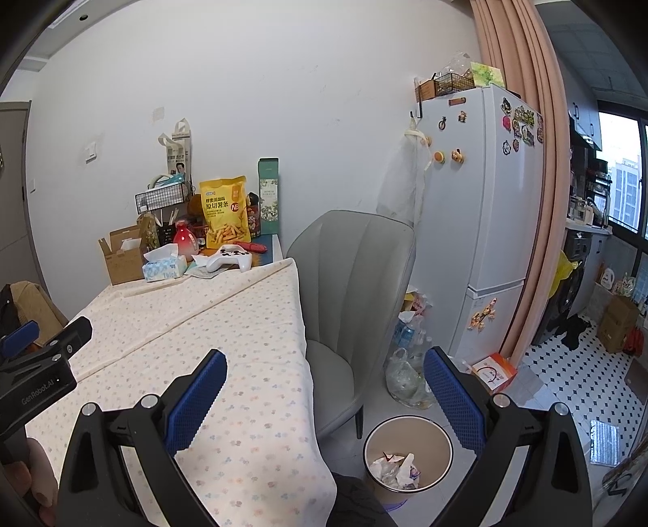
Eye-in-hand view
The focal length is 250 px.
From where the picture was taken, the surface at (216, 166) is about 1.011 meters away.
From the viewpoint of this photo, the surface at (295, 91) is 0.934 meters away.
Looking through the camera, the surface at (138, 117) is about 0.786 meters away.
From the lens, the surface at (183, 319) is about 0.489 meters away.
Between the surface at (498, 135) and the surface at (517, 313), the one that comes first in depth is the surface at (498, 135).
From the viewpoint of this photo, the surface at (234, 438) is 0.259 meters away.
